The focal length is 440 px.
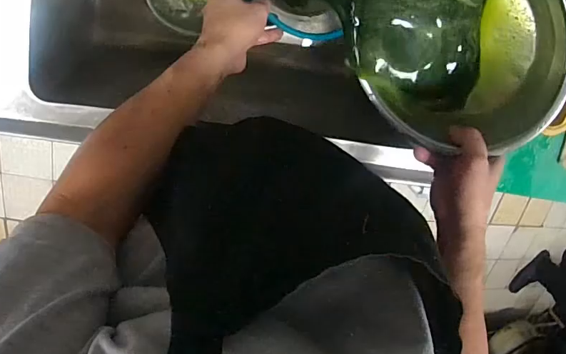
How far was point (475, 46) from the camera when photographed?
49.0 cm

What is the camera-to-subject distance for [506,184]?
0.620m

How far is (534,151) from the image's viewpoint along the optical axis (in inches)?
23.40

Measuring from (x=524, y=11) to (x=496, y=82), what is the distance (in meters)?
0.096

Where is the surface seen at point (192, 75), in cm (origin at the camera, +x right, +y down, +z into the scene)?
(-8.5, -9.8, 40.6)

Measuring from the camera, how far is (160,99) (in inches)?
14.79

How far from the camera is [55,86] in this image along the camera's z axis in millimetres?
471

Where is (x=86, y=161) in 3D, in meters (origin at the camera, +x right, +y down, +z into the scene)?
(-0.151, -0.011, 0.317)

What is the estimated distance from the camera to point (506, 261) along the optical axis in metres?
2.420

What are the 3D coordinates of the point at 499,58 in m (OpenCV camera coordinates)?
(0.277, -0.138, 0.486)

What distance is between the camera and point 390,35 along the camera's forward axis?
45.9 cm

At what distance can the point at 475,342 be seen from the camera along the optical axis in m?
0.413

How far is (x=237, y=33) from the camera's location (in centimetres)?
44.2
